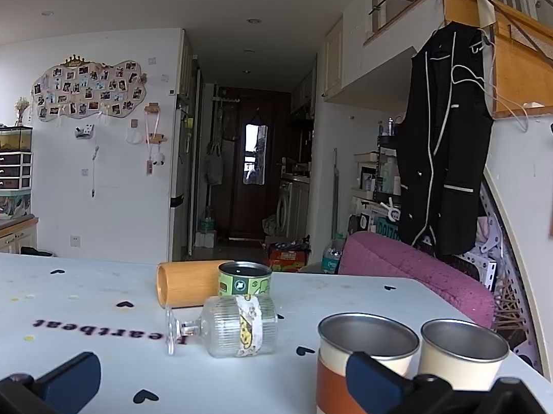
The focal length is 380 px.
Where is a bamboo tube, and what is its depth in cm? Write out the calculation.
Location: (182, 283)
Opposite edges: (191, 261), (193, 305)
Size in the image = sqrt((193 - 191)**2 + (305 - 261)**2) = 44 px
Physical size ~ 7.0 cm
Distance = focal length * physical size / size in the image = 380 * 7.0 / 44 = 60.5 cm
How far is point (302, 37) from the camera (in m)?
2.46
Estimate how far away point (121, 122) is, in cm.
261.7
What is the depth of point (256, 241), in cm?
479.6
